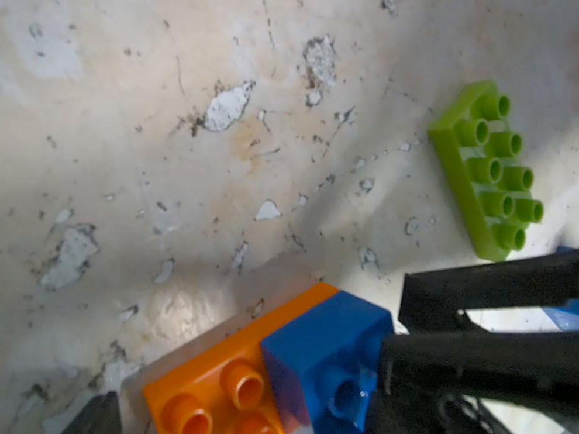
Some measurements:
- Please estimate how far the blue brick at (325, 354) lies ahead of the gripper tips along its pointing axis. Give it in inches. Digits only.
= 0.3
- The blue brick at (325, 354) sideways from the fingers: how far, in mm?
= right 20
